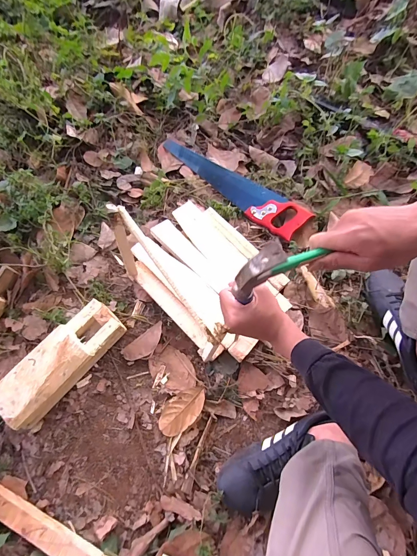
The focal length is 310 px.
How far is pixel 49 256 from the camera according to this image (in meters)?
0.695

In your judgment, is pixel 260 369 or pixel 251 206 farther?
pixel 251 206

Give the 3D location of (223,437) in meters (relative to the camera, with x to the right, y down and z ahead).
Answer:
(0.030, 0.311, 0.598)

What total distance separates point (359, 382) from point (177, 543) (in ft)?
1.340

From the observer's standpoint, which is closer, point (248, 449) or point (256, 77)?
point (248, 449)

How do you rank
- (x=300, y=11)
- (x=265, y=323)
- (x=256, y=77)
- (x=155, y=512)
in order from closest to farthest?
(x=265, y=323) < (x=155, y=512) < (x=256, y=77) < (x=300, y=11)

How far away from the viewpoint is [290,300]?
27.16 inches

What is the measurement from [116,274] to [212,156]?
0.422 m

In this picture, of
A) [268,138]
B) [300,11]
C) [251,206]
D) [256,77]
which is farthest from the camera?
[300,11]

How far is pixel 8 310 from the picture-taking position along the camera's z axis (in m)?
0.684

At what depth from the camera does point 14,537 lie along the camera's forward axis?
1.720ft

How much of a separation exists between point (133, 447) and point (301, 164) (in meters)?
0.786

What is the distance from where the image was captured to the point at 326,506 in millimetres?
348

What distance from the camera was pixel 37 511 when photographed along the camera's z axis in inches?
21.45

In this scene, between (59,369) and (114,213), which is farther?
(59,369)

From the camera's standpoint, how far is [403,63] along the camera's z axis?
947mm

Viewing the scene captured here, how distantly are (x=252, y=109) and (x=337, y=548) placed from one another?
0.956m

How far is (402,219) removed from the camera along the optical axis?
0.332 meters

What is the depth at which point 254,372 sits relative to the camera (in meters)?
0.634

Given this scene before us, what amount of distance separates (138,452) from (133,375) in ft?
0.479

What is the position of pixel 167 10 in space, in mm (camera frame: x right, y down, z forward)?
(-170, -1101, 1249)

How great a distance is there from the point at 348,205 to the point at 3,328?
2.823ft

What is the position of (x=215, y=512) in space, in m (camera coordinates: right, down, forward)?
(0.012, 0.400, 0.522)
